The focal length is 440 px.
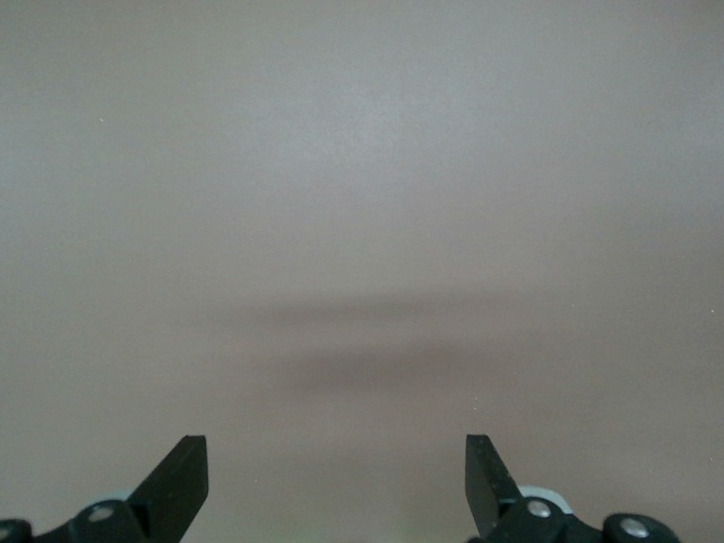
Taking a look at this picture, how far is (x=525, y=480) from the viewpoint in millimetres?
640

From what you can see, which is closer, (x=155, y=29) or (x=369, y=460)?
(x=155, y=29)

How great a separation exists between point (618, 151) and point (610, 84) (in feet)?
0.27

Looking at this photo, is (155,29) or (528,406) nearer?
(155,29)

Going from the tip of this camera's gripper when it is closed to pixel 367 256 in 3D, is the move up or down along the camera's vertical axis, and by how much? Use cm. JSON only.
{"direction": "up", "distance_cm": 8.9}

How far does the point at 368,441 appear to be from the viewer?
0.63 meters

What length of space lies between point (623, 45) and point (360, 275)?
1.407 ft

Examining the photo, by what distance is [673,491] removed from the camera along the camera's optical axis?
64.0 cm

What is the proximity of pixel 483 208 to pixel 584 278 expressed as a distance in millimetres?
167

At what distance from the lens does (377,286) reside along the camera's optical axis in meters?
0.59

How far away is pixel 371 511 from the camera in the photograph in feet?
2.14

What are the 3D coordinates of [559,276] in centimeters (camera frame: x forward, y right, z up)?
(58.3, 25.8, 0.0)

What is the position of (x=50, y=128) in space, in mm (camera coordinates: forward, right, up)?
(552, -401, 188)

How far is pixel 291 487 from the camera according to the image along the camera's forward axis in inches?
25.41

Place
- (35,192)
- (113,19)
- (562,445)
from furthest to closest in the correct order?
(562,445)
(35,192)
(113,19)

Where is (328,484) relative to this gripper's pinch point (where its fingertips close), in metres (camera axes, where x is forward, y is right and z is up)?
(0.480, -0.044, -0.245)

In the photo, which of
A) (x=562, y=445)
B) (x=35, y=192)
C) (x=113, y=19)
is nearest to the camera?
(x=113, y=19)

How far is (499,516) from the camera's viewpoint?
113 millimetres

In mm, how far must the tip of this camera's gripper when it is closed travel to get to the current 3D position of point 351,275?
425

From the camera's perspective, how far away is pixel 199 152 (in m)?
0.56

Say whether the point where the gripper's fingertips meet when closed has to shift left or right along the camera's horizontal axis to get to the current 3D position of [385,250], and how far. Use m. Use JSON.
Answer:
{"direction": "right", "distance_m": 0.036}

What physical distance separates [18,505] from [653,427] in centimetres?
94.0

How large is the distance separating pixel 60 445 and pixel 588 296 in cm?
78.0

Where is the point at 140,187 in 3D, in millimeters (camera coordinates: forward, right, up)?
(565, -292, 116)

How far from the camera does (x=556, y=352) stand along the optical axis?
603 mm

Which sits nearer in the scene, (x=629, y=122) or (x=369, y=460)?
(x=629, y=122)

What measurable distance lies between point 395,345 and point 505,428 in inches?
7.92
